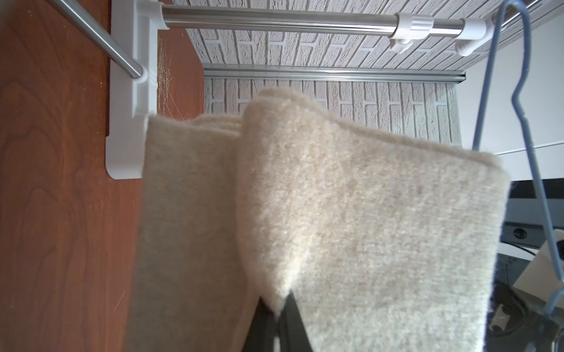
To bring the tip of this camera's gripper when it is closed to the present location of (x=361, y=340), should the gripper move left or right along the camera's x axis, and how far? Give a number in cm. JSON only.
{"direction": "right", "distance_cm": 3.6}

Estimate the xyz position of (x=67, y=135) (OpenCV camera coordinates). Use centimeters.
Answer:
(-19.8, -4.2, 18.6)

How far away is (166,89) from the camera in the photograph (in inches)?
14.77

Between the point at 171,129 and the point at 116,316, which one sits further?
the point at 116,316

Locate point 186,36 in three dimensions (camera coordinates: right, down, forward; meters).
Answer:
(-0.222, -0.331, 0.480)

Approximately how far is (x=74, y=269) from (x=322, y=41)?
0.695 m

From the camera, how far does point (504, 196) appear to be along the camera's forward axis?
0.094 meters

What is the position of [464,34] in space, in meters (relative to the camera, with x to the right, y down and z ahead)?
(0.262, -0.194, 0.277)

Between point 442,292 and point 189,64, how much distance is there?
1.965ft

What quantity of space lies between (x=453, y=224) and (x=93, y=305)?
0.320 metres

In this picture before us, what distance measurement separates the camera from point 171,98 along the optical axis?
0.396 metres

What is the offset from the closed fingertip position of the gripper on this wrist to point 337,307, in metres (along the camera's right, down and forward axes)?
(0.025, -0.001, -0.012)

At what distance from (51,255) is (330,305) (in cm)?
23.3

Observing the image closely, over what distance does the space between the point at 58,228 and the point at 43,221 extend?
14 mm

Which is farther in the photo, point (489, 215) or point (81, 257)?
point (81, 257)

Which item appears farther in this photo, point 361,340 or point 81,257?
point 81,257

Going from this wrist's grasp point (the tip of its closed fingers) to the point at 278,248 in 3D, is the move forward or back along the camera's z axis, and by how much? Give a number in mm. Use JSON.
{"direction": "back", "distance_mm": 20}

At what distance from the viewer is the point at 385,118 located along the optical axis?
2.423 feet

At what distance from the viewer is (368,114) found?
73.4 centimetres

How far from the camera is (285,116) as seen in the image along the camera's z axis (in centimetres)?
7.6

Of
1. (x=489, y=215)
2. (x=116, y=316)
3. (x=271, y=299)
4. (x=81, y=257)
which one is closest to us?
(x=271, y=299)

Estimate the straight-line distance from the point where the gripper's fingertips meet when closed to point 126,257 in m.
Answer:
0.264

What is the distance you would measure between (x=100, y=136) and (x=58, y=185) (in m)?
0.069

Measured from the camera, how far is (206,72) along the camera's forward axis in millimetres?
669

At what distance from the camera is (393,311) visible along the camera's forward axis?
0.089 metres

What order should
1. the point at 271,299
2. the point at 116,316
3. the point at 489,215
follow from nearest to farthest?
the point at 271,299, the point at 489,215, the point at 116,316

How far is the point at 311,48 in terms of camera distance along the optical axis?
612mm
